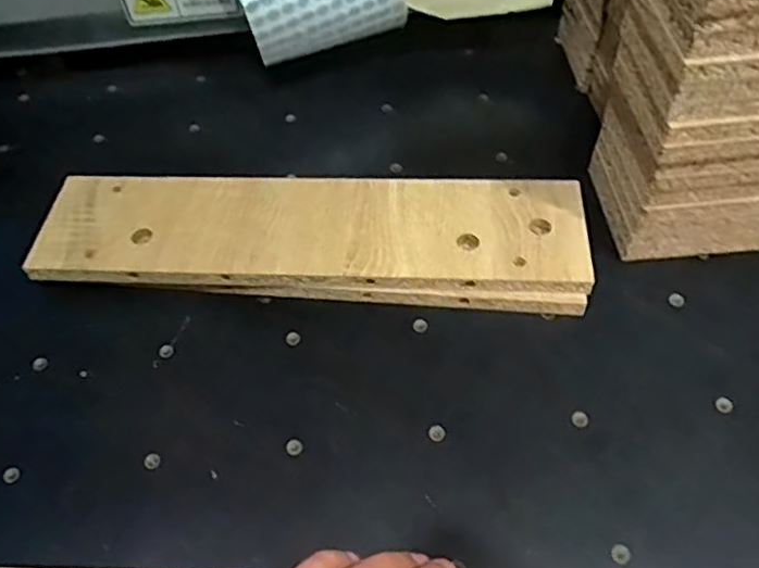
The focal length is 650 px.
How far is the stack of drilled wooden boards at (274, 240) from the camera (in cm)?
45.0
